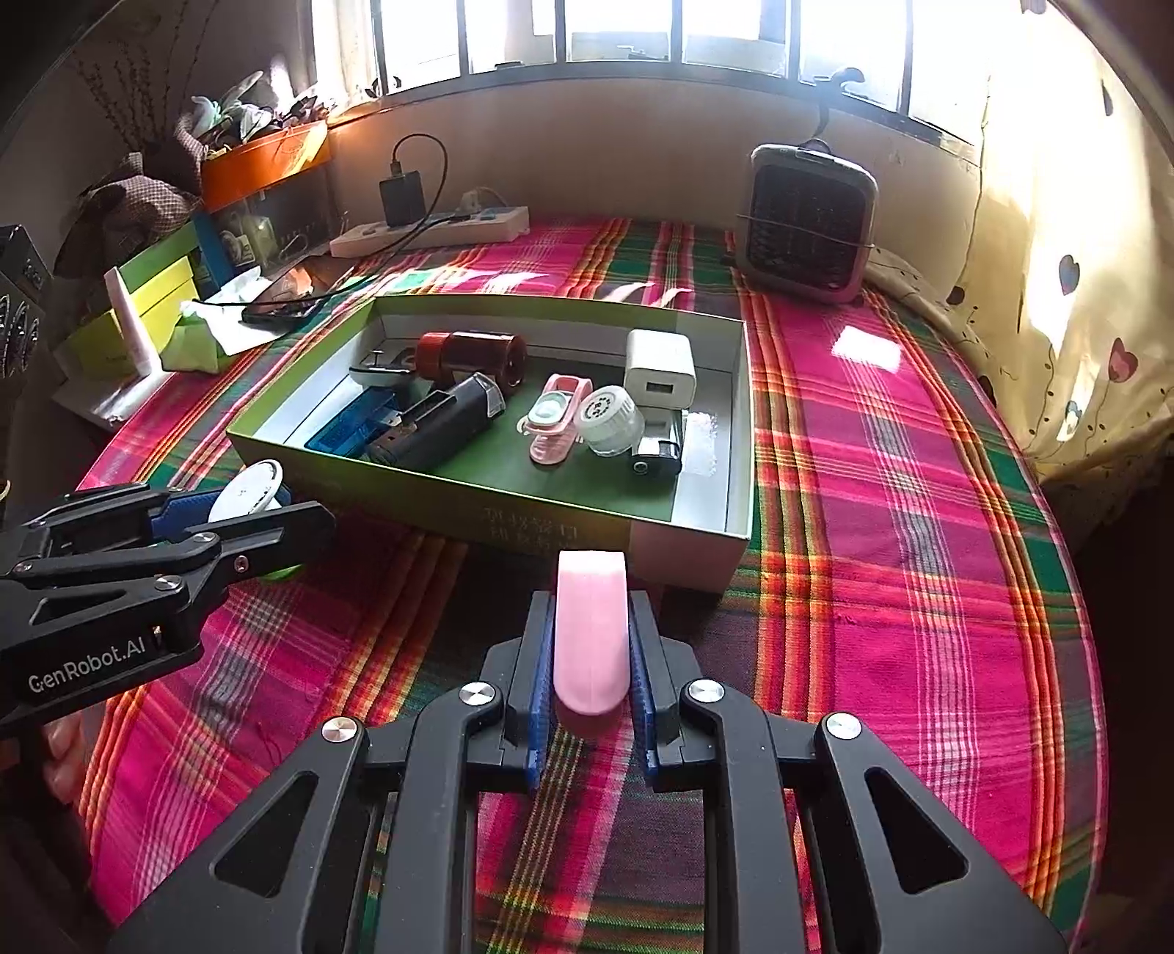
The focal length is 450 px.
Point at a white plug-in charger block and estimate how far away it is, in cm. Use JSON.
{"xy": [658, 372], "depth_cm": 19.7}
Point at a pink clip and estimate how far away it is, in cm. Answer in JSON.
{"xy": [593, 664], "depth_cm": 9.8}
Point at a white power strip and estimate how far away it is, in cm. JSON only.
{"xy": [486, 227], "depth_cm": 42.6}
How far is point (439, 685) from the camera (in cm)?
13.8
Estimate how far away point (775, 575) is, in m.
0.163
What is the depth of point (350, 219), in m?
0.576
